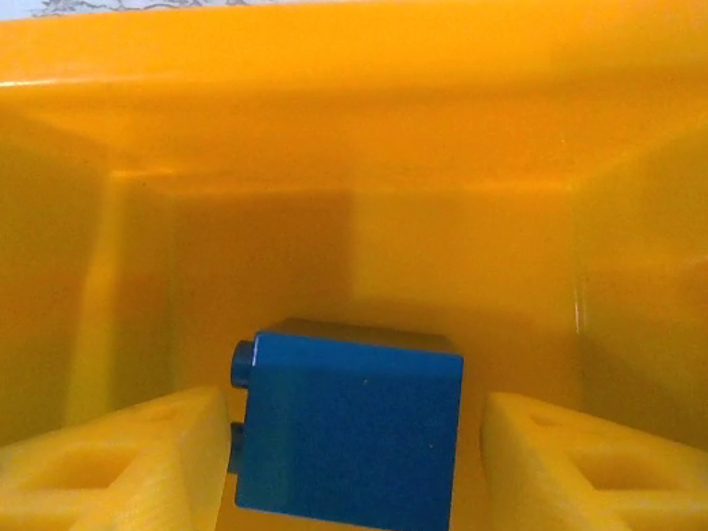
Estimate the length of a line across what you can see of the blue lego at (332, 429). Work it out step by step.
True span ≈ 3.5 cm
Opposite edges: (244, 420), (455, 442)
Span in the image = √((455 - 244)² + (442 - 420)²) = 212 px
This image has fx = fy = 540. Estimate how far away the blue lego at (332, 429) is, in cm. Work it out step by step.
Distance from the camera = focal length · true span / span in the image = 540 · 3.5 / 212 = 8.9 cm
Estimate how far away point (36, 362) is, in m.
0.086
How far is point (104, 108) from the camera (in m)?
0.067
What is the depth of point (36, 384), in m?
0.086
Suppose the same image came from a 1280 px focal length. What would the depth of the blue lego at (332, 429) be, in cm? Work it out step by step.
Distance from the camera = focal length · true span / span in the image = 1280 · 3.5 / 212 = 21.1 cm
